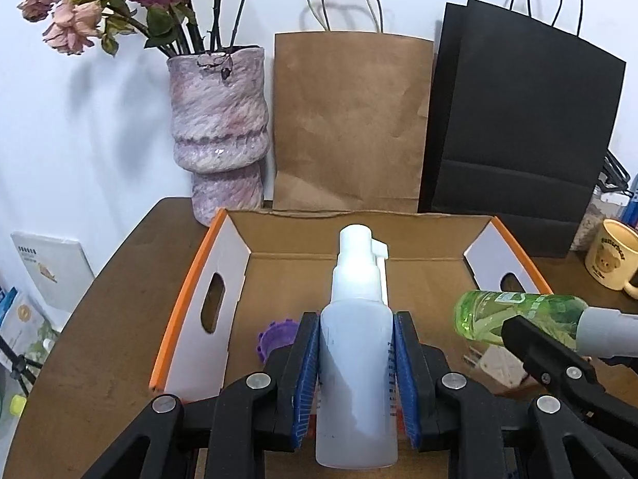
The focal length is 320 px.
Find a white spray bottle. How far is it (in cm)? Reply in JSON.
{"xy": [356, 396], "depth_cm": 9.4}
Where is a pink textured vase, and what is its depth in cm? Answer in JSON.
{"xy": [218, 100], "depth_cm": 30.2}
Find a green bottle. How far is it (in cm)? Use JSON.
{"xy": [590, 331], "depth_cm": 10.6}
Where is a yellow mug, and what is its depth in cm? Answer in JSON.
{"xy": [616, 254], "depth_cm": 34.9}
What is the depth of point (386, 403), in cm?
9.6
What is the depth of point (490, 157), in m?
0.352
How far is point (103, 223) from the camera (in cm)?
53.4
